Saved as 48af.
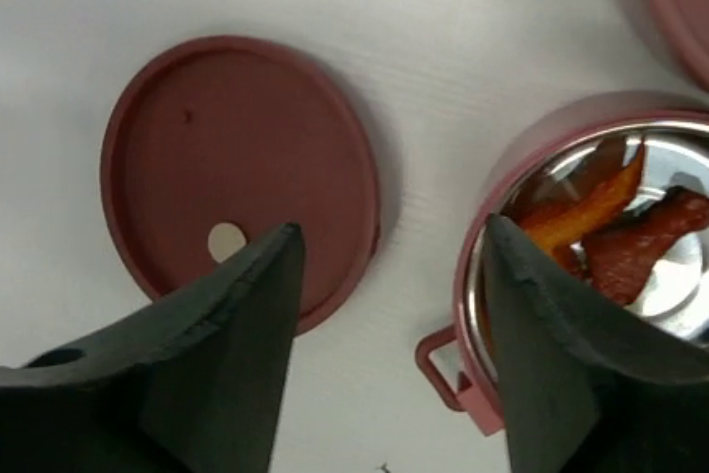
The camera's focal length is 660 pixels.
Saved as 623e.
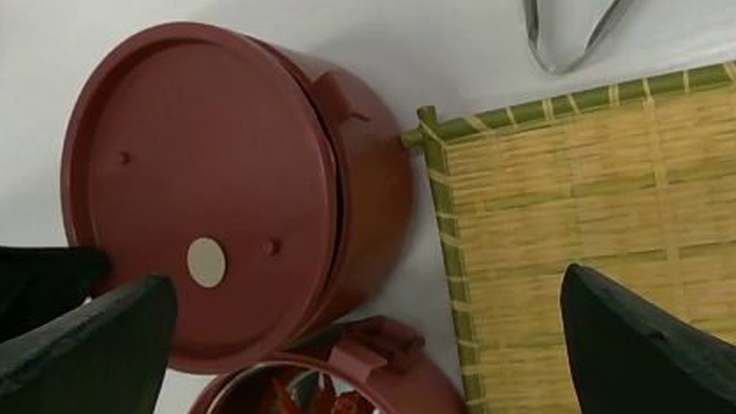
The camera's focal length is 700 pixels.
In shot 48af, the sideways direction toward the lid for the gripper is left.
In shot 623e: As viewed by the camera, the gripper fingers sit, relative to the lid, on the right.
